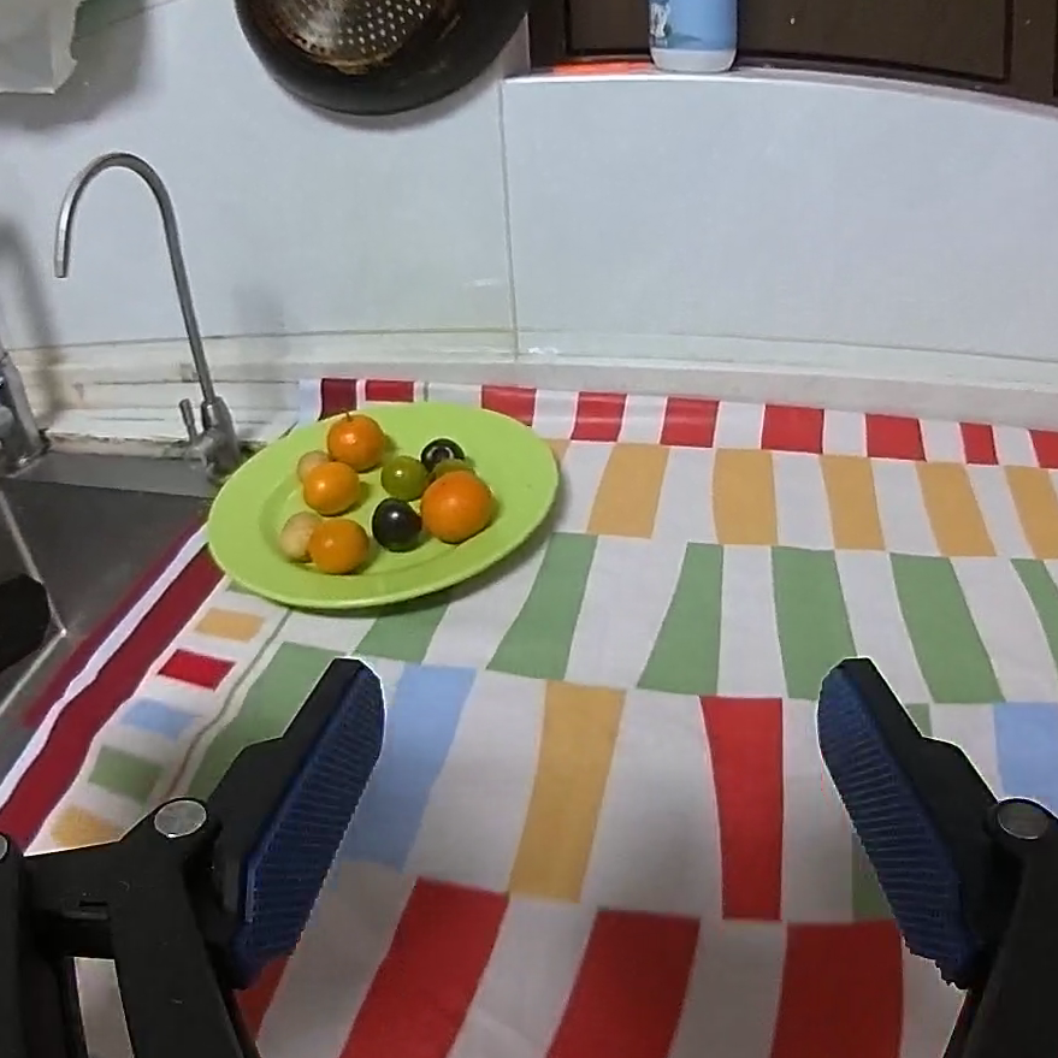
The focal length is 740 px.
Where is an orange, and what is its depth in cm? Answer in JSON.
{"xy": [459, 504], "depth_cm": 39.6}
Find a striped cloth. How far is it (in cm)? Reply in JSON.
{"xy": [600, 951], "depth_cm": 21.5}
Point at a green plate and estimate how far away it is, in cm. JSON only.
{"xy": [259, 500], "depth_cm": 43.9}
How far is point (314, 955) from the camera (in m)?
0.21
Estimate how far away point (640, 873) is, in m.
0.24
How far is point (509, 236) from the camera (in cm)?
50.4
